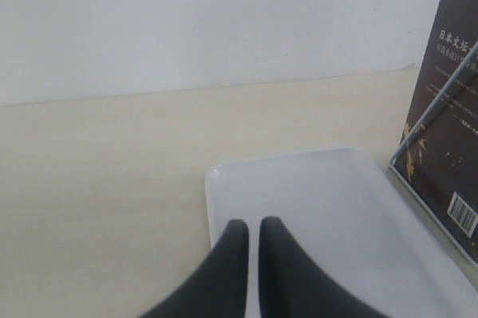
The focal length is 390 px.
Determine whether the book at x=455, y=106 is positioned to the right of the gripper in the frame.
Yes
Along the direction of approach, how far does the book at x=455, y=106 lie ahead of the tips? Tell me briefly.
Close to 24.7 centimeters.
